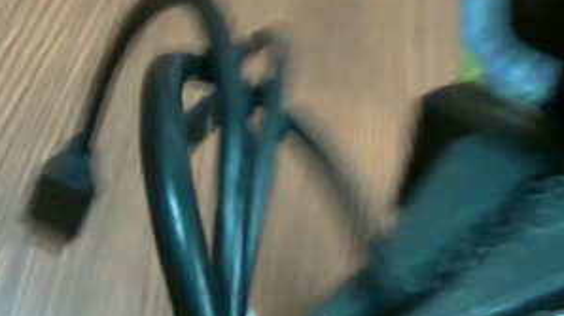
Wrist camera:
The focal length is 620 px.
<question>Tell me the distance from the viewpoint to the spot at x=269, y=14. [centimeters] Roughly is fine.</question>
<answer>about 60 centimeters</answer>
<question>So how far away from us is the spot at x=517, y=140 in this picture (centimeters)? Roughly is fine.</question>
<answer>about 15 centimeters</answer>
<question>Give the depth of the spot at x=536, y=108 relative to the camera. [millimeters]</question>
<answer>about 173 millimeters</answer>
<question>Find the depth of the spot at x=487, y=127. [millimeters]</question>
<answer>about 158 millimeters</answer>
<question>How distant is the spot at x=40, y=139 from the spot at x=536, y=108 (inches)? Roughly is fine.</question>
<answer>about 15 inches</answer>
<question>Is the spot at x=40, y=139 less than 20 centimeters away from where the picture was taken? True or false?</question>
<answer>false</answer>
